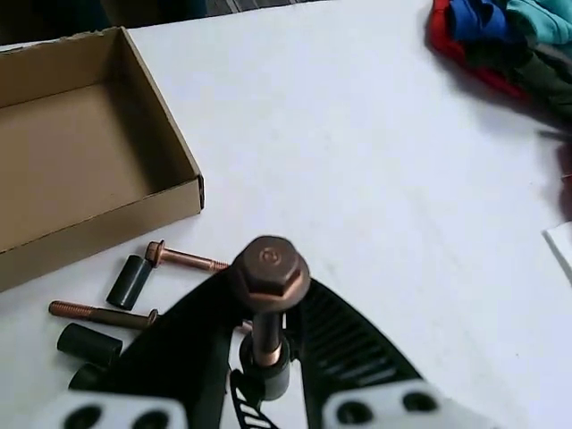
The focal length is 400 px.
<question>The white table near (374, 143) and the loose sleeve near (130, 281): which is further from the camera?</question>
<answer>The white table.</answer>
<question>Range to the open cardboard box near (107, 223)? Give it in centimeters.</question>
<answer>~26.5 cm.</answer>
<question>what depth is pixel (160, 246) at
Give it in centimeters.</question>
<answer>~29.0 cm.</answer>
<question>Work out how far the copper bolt near (270, 268) is from the camera's viewpoint. Give it in centimeters.</question>
<answer>~10.7 cm.</answer>
<question>Let me know whether the loose bolt near (184, 257) is farther from the camera than 50 cm. Reply YES or NO.</question>
<answer>NO.</answer>
<question>What's the z-distance of pixel (421, 273) from the camera? Give it in centimeters.</question>
<answer>~33.0 cm.</answer>
<question>How far from the open cardboard box near (107, 223) is the white table near (374, 143)? Give it in centimeters.</question>
<answer>~24.6 cm.</answer>
<question>Between pixel (485, 369) and pixel (340, 113), which is nearer the lens?</question>
<answer>Pixel (485, 369).</answer>
